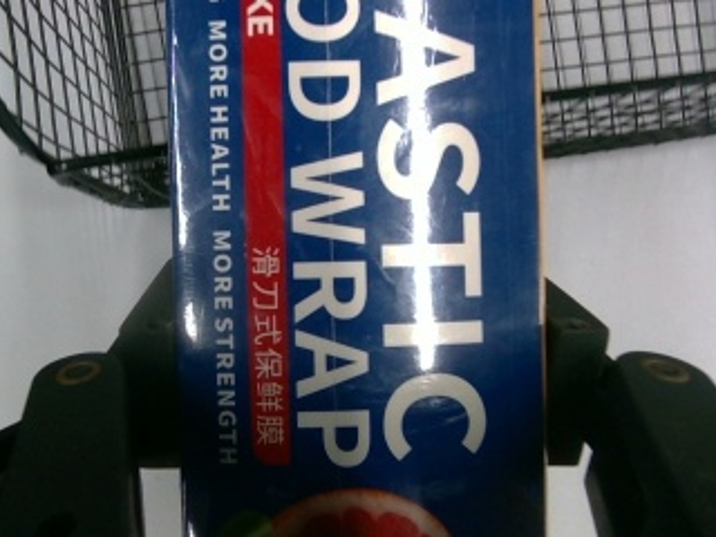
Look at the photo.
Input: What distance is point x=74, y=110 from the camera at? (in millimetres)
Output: Looks like 209 mm.
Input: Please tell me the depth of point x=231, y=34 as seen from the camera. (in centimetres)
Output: I'd say 7.0 cm.
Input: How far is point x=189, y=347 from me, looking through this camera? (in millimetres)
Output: I'd say 71 mm.
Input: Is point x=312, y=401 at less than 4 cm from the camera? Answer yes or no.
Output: no
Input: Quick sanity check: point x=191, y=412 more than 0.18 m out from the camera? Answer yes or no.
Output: no
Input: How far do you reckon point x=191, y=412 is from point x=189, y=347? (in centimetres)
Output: approx 1.0 cm
